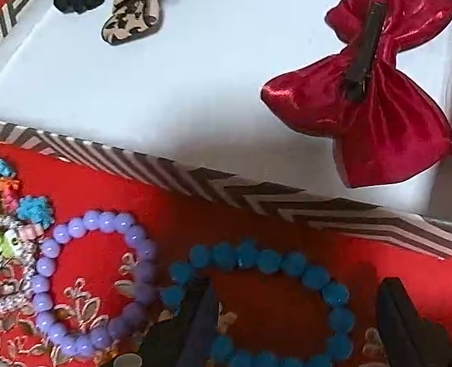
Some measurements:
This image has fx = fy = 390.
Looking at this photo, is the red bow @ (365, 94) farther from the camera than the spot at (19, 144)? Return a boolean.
False
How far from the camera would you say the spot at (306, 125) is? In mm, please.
Somewhere near 159 mm.
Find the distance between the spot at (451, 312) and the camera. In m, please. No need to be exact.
Looks like 0.12 m.
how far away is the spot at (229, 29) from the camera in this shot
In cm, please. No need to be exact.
About 21 cm from the camera.
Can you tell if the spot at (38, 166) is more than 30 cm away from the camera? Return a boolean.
False
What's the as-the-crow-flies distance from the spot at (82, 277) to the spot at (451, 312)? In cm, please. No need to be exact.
~15 cm
